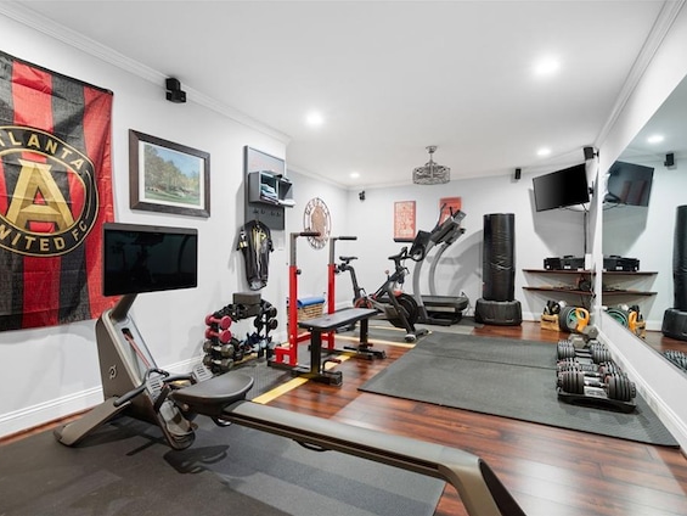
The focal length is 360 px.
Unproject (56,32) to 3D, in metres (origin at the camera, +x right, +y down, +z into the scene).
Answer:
(-2.04, -1.60, 2.51)

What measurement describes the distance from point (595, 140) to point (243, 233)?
5.03m

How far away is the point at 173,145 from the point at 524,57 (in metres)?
3.18

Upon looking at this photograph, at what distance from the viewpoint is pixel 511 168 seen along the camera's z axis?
674cm

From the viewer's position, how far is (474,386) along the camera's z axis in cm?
320

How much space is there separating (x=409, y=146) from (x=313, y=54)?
9.26 ft

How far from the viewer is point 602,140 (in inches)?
190

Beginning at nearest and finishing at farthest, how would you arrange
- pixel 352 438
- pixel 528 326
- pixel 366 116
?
pixel 352 438, pixel 366 116, pixel 528 326

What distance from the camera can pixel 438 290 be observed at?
740cm

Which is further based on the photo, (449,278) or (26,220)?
(449,278)

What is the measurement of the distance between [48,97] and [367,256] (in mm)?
6380

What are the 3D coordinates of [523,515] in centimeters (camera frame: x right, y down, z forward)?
(69, 99, 138)

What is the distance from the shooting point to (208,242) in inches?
147

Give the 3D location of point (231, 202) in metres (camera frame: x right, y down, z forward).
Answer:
(-1.27, -0.63, 4.03)

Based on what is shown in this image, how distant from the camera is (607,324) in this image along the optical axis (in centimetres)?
451

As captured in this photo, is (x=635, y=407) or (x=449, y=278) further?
(x=449, y=278)

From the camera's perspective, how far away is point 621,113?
12.6 ft

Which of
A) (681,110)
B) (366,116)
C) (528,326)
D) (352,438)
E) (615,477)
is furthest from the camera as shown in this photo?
(528,326)

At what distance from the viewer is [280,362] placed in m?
3.71

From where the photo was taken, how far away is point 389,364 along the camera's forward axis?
3.86 metres

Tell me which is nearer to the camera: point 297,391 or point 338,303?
point 297,391

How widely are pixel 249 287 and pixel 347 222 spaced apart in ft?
14.8

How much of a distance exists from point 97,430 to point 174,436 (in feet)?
2.28
